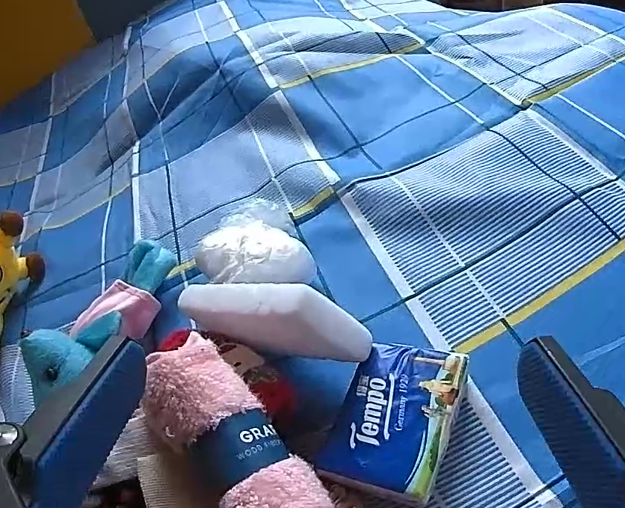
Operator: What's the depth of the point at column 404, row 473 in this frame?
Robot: 18.0 cm
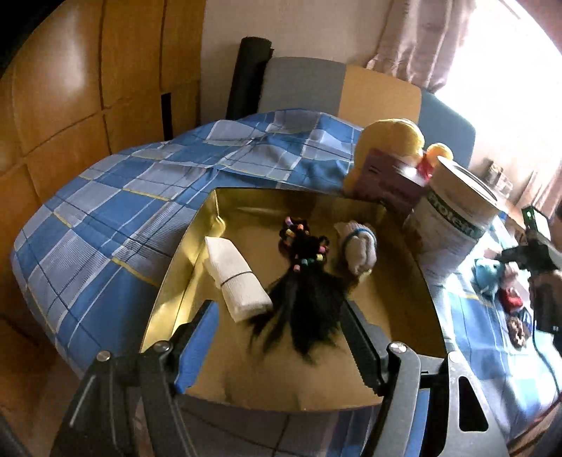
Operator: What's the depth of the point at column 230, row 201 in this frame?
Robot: 33.1 cm
